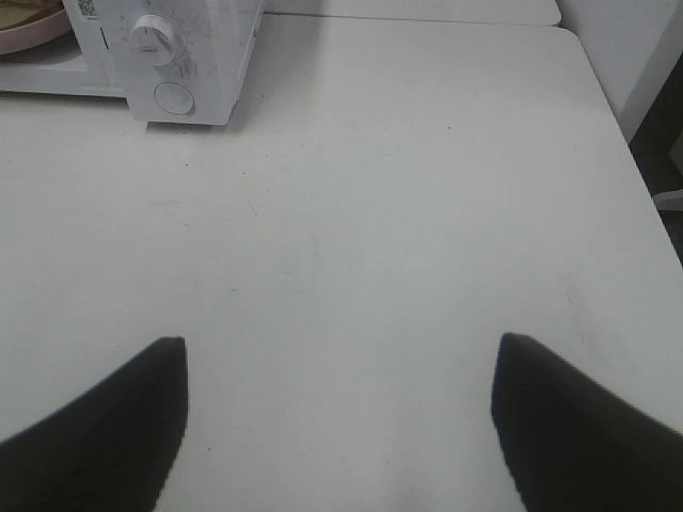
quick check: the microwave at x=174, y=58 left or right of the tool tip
left
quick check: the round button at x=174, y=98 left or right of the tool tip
left
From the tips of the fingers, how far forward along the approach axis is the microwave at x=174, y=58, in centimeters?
37.9 centimeters
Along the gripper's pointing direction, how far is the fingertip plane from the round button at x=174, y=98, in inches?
16.2 inches
